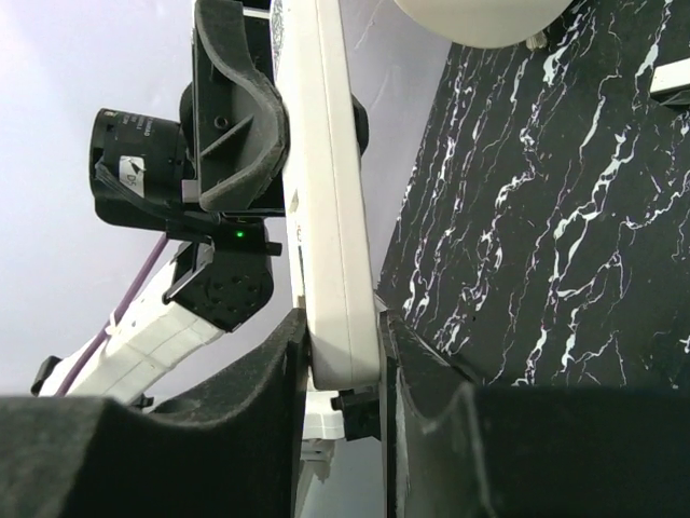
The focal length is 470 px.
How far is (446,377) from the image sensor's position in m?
0.088

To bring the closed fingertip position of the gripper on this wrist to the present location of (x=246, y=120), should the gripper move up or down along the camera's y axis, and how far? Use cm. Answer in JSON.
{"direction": "up", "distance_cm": 7.3}

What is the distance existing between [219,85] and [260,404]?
0.605 feet

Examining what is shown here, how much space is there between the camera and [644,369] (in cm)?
33.7

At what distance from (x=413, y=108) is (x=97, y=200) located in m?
0.565

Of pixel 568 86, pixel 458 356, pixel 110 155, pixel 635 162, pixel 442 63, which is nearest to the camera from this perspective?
pixel 110 155

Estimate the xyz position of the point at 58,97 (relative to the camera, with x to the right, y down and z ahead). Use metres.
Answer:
(-0.365, -0.206, 0.614)

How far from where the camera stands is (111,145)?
0.277 meters

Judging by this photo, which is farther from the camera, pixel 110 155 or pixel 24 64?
pixel 24 64

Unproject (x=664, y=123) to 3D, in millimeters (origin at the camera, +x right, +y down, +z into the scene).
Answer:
(260, -110, 364)

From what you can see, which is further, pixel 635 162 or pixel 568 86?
pixel 568 86

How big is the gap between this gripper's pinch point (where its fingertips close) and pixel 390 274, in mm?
612

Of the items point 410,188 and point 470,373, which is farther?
point 410,188

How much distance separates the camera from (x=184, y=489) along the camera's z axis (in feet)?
0.162

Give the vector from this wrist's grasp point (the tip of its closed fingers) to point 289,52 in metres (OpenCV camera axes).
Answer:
(-0.018, -0.087, 0.005)

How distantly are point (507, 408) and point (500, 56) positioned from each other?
2.155ft

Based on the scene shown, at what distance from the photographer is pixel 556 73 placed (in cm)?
49.3

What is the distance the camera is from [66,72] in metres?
0.610

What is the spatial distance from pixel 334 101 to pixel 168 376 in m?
0.705

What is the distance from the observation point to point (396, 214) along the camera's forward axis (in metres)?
0.791

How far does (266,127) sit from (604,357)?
1.118ft

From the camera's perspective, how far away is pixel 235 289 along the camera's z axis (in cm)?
33.7

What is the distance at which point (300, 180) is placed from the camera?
5.49 inches

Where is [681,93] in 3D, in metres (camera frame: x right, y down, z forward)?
(0.251, -0.123, 0.332)

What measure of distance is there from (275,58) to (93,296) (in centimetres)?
62.1

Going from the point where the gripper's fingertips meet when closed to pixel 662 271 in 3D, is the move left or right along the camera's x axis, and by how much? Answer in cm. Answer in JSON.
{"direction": "right", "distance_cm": 24.1}

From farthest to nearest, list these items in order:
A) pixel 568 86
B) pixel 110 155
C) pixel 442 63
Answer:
pixel 442 63 → pixel 568 86 → pixel 110 155
